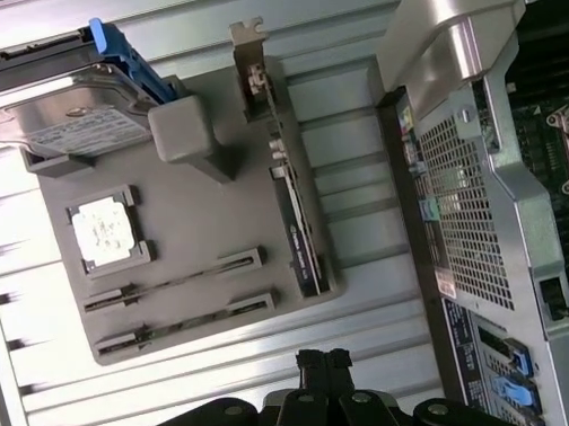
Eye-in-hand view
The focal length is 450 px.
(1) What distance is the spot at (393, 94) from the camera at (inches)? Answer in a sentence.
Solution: From the lens, the spot at (393, 94) is about 12.7 in away.
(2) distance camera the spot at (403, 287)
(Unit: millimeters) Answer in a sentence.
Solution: The camera is separated from the spot at (403, 287) by 365 mm.
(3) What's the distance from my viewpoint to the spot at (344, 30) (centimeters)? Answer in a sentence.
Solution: Relative to the camera, the spot at (344, 30) sits at a depth of 37.2 cm.
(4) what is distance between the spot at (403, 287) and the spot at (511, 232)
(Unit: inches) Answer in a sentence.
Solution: Going straight from the spot at (403, 287) to the spot at (511, 232) covers 6.5 in.
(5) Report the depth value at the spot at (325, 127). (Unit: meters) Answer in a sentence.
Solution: The range from the camera to the spot at (325, 127) is 0.371 m.
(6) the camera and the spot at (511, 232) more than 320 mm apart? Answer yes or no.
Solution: no
